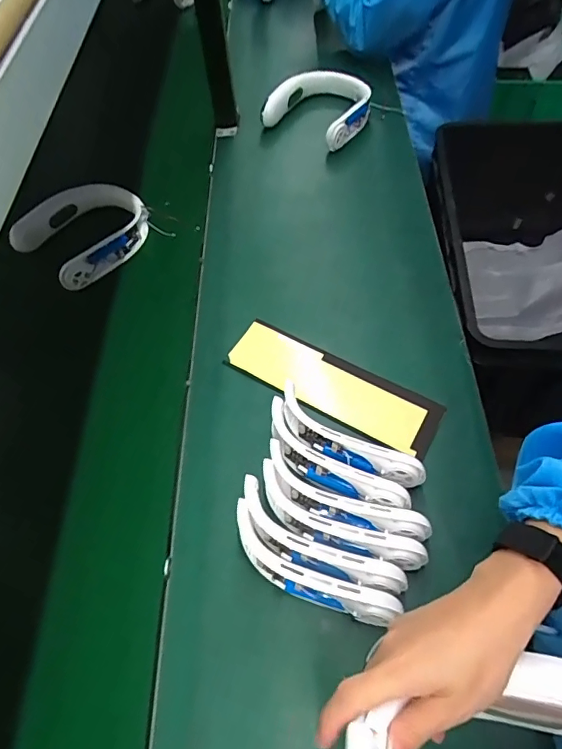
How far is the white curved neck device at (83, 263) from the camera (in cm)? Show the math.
Opposite edges: (20, 252), (119, 186)
True size ≈ 20.5 cm
Apparent size = √((119 − 20)² + (252 − 186)²) = 119 px
Focal length ≈ 470 px
Depth = focal length × true size ÷ apparent size = 470 × 20.5 ÷ 119 = 81.0 cm
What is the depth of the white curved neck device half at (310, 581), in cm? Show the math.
Opposite edges: (236, 525), (390, 625)
True size ≈ 19.0 cm
Apparent size = √((390 − 236)² + (625 − 525)²) = 184 px
Depth = focal length × true size ÷ apparent size = 470 × 19.0 ÷ 184 = 48.5 cm
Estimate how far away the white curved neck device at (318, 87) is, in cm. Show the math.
Opposite edges: (271, 92), (365, 126)
True size ≈ 20.3 cm
Apparent size = √((365 − 271)² + (126 − 92)²) = 100 px
Depth = focal length × true size ÷ apparent size = 470 × 20.3 ÷ 100 = 95.4 cm
